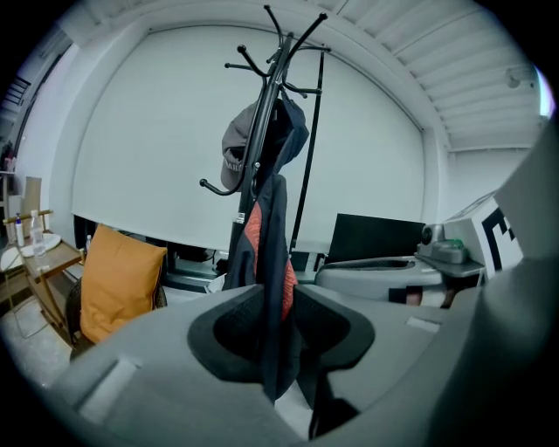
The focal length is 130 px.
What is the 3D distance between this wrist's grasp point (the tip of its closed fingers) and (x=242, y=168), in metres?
0.267

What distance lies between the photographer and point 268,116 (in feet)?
0.855

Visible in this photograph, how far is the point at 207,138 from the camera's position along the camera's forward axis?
1.826 feet

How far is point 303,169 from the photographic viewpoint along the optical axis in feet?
2.310

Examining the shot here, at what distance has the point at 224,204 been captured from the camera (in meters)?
0.622

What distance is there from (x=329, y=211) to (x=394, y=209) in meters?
0.753

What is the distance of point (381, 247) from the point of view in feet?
1.150

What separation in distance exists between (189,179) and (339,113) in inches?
40.62

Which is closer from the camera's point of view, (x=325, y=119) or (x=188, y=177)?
(x=188, y=177)

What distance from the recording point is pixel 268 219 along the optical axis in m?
0.165

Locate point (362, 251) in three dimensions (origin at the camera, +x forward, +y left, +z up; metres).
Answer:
(0.417, -0.292, -0.106)

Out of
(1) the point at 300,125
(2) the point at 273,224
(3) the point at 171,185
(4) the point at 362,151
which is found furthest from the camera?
(4) the point at 362,151

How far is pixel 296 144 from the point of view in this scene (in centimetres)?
28.0

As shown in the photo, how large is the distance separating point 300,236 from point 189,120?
2.933 ft

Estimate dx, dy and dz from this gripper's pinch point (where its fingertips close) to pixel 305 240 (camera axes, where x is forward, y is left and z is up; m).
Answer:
(0.653, -0.144, -0.056)

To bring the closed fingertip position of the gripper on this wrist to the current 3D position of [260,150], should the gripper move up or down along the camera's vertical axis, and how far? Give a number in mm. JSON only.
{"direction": "up", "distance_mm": 210}

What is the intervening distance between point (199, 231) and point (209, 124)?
564mm

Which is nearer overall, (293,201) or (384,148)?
(293,201)

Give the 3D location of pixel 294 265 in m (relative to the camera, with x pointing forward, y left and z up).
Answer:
(1.319, -0.158, -0.455)

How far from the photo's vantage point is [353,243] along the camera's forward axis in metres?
0.458

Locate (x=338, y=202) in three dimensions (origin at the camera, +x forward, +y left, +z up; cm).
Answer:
(79.0, -37.3, 12.1)

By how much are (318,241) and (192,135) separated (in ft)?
3.029

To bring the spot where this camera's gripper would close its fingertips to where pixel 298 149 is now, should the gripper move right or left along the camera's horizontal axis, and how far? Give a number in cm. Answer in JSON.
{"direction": "right", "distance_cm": 3.7}

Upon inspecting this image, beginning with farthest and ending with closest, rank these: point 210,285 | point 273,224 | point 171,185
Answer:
point 210,285 → point 171,185 → point 273,224

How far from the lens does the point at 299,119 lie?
26.4cm

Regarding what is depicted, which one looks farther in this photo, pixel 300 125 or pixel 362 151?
pixel 362 151

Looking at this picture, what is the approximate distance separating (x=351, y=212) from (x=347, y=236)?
41.8 cm
